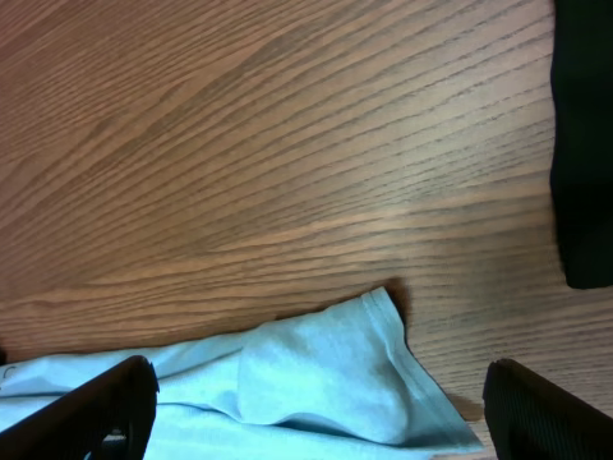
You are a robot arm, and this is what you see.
the blue cloth at pixel (x=307, y=387) offset from fingertips along pointing direction: 120mm
the blue cloth at pixel (x=307, y=387) lateral offset relative to the gripper: left by 8mm
vertical error from the gripper axis to the blue cloth at pixel (x=307, y=387), wrist view: down by 125mm
